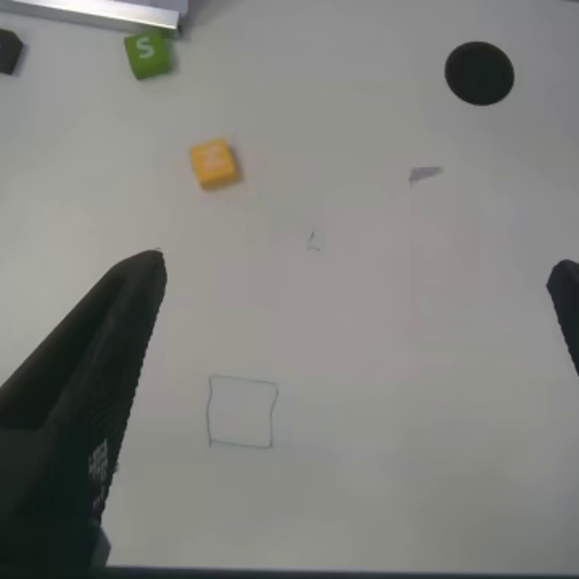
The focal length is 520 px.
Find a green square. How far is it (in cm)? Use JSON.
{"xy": [147, 47], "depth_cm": 40.9}
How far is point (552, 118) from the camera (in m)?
0.432
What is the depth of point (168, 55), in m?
0.425
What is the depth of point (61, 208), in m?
0.402
